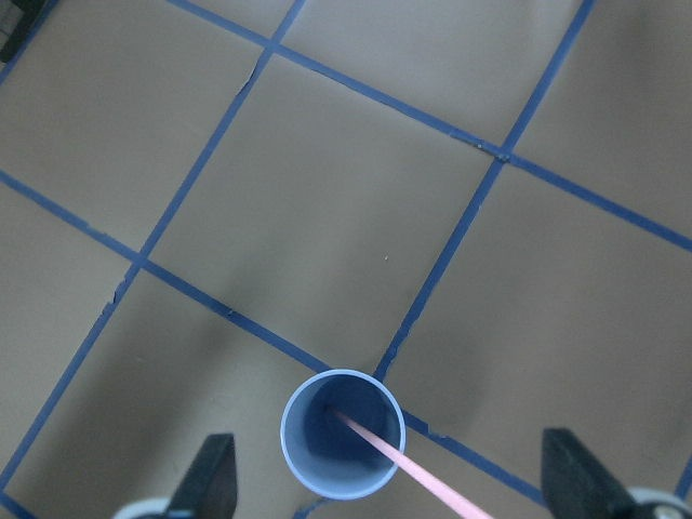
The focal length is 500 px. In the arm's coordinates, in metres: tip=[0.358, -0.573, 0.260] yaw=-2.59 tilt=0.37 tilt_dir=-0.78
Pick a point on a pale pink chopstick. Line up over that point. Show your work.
Pale pink chopstick: at (400, 460)
Where the gripper would land: (393, 413)
Gap right in the picture ≈ 0.003 m
Gap up in the picture ≈ -0.025 m
Picture right, in the arm's axes = (cos(yaw), sin(yaw)) = (cos(-2.59), sin(-2.59)) = (-0.852, -0.524)
Picture up, in the arm's axes = (-sin(yaw), cos(yaw)) = (0.524, -0.852)
Move = gap right * picture right + gap up * picture up = 0.003 * (-0.852, -0.524) + (-0.025) * (0.524, -0.852) = (-0.016, 0.020) m
Target = tip + move = (0.358, -0.573) + (-0.016, 0.020) = (0.342, -0.553) m
Distance to move = sqrt((-0.016)^2 + 0.020^2) = 0.026 m
Already lined up (within 0.02 m)? 0.026 >= 0.02, so no
